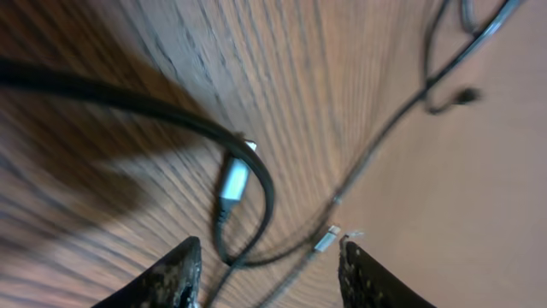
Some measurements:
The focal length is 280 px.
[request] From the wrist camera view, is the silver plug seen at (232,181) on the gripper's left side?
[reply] yes
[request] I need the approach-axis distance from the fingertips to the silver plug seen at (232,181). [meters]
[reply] ~0.033 m
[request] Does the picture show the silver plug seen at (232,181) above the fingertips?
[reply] yes
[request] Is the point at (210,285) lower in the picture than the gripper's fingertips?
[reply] yes
